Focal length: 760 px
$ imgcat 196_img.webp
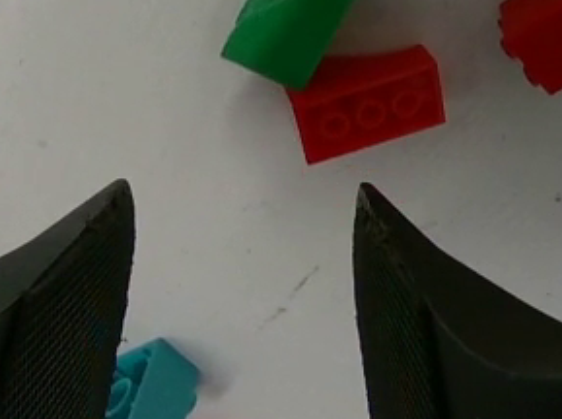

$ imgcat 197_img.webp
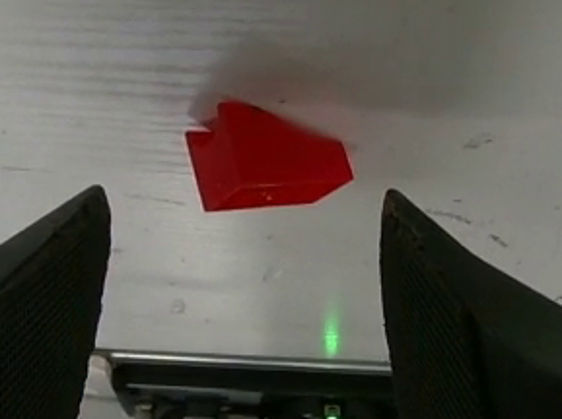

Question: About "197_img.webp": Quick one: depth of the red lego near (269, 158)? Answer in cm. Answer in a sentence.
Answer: The camera is 16.4 cm from the red lego near (269, 158).

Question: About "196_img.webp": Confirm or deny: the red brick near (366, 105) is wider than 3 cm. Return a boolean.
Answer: False

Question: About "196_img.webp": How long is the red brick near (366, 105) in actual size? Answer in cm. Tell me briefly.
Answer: Roughly 3.2 cm at its longest.

